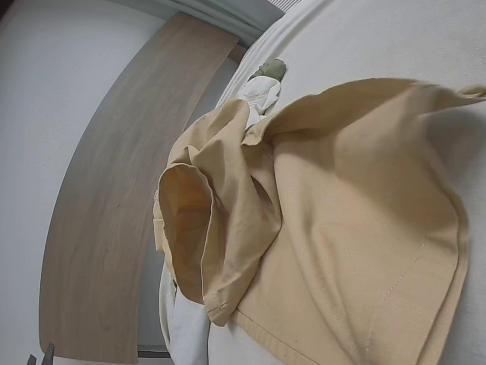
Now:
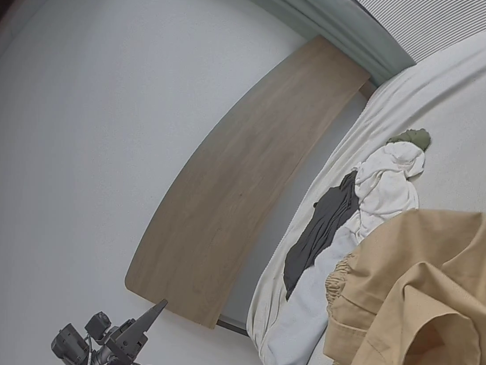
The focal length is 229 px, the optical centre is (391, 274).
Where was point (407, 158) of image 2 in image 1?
[258, 92]
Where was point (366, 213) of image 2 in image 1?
hidden
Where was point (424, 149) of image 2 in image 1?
[280, 79]
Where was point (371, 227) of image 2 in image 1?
hidden
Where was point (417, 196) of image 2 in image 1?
hidden
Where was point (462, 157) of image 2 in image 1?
[315, 67]
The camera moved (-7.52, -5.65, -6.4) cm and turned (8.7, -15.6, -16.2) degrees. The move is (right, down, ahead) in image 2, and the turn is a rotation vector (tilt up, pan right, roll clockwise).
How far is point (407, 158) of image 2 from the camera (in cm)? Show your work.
In image 1: (258, 92)
Lens distortion: too large to triangulate
Estimated depth ≈ 42.3 cm
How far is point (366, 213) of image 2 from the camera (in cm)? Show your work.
In image 1: hidden, so can't triangulate
Estimated depth ≈ 43.4 cm
